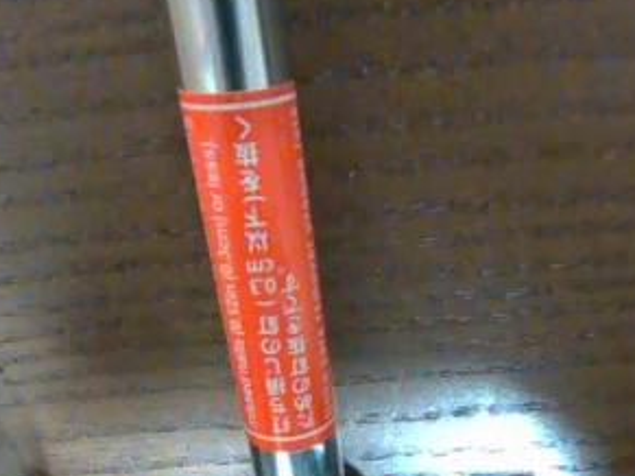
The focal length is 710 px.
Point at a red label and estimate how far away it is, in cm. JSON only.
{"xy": [241, 123], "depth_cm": 6.2}
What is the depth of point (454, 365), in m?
0.08
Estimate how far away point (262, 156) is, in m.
0.06
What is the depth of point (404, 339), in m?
0.08
